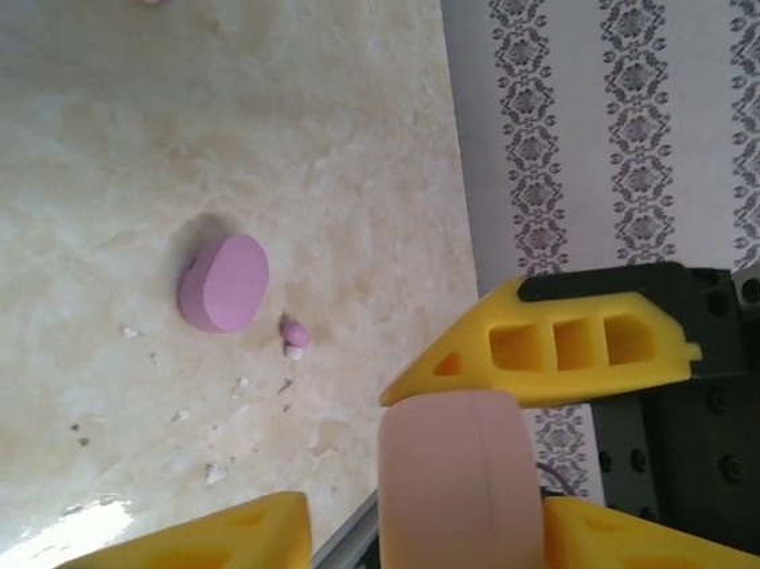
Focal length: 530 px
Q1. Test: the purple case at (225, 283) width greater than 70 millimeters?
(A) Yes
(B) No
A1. B

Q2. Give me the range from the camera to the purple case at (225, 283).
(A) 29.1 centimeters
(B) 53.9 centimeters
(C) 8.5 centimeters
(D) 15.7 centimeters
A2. A

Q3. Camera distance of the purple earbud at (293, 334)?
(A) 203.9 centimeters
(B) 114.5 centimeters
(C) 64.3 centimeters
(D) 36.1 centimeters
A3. D

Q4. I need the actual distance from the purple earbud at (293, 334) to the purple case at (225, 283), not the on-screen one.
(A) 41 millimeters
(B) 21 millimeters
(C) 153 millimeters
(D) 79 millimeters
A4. D

